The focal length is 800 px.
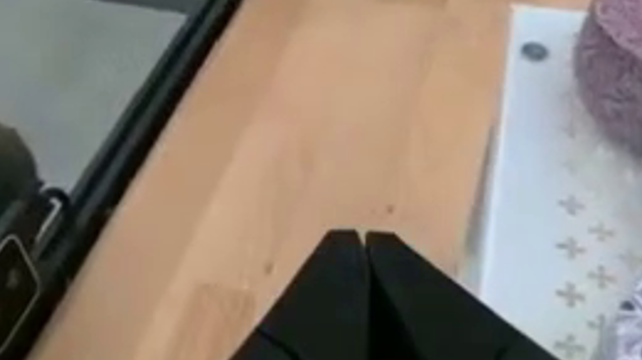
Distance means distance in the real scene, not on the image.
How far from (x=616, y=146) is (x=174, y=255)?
240 mm

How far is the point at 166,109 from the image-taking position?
0.494 m

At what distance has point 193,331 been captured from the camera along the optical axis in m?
0.384

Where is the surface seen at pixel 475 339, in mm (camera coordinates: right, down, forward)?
(14, 15, 75)

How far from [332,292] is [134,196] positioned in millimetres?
375

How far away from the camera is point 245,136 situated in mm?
475

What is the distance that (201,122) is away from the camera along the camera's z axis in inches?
19.08

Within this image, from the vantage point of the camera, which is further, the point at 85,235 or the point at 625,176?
the point at 85,235

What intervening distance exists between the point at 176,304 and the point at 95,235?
68 millimetres

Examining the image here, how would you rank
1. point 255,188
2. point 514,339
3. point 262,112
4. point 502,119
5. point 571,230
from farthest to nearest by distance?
point 262,112
point 255,188
point 502,119
point 571,230
point 514,339

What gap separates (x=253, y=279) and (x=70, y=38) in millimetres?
1596

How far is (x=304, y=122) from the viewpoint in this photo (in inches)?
19.02

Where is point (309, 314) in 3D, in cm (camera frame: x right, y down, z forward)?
(-0.1, 1.3, 7.9)

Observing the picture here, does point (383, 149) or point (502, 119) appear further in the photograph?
point (383, 149)

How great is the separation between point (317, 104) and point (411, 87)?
6.1 centimetres

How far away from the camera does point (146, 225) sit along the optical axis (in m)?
0.429

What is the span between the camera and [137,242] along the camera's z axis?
0.421m

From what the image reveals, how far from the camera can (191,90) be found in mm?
506

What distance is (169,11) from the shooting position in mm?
1922

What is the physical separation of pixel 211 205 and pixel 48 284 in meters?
0.095

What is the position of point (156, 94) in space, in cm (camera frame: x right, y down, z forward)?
(-10.3, -5.4, 49.8)

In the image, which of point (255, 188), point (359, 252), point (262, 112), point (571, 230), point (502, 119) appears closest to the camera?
point (359, 252)

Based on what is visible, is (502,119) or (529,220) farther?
(502,119)
